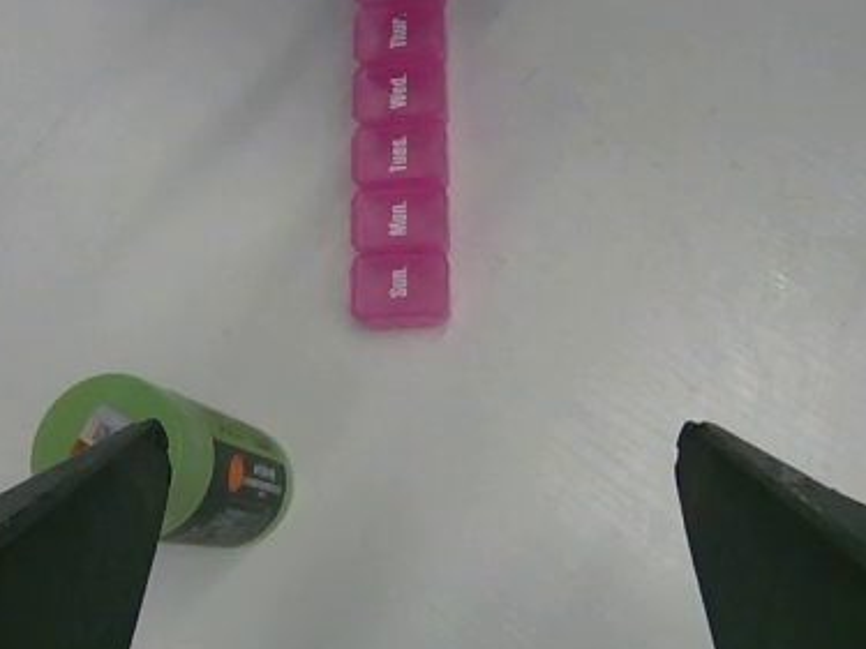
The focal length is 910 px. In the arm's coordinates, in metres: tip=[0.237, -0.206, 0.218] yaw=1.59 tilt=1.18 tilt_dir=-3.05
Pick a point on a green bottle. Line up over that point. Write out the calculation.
Green bottle: at (232, 474)
Spot straight below the gripper: (522, 538)
Offset right in the image ≈ -0.091 m
Offset up in the image ≈ 0.018 m
Image right, in the arm's axes = (cos(yaw), sin(yaw)) = (cos(1.59), sin(1.59)) = (-0.019, 1.000)
Image up, in the arm's axes = (-sin(yaw), cos(yaw)) = (-1.000, -0.019)
Move = offset right · image right + offset up · image up = -0.091 · (-0.019, 1.000) + 0.018 · (-1.000, -0.019) = (-0.016, -0.091) m
Goal = tip + move = (0.237, -0.206) + (-0.016, -0.091) = (0.221, -0.297) m
Distance to move = √((-0.016)² + (-0.091)²) = 0.092 m
Lined up already (within 0.02 m)? 0.092 ≥ 0.02, so no
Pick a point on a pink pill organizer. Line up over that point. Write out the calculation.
Pink pill organizer: at (402, 165)
Spot straight below the gripper: (522, 538)
Offset right in the image ≈ -0.041 m
Offset up in the image ≈ 0.148 m
Image right, in the arm's axes = (cos(yaw), sin(yaw)) = (cos(1.59), sin(1.59)) = (-0.019, 1.000)
Image up, in the arm's axes = (-sin(yaw), cos(yaw)) = (-1.000, -0.019)
Move = offset right · image right + offset up · image up = -0.041 · (-0.019, 1.000) + 0.148 · (-1.000, -0.019) = (-0.147, -0.044) m
Goal = tip + move = (0.237, -0.206) + (-0.147, -0.044) = (0.090, -0.250) m
Distance to move = √((-0.147)² + (-0.044)²) = 0.153 m
Lined up already (within 0.02 m)? 0.153 ≥ 0.02, so no
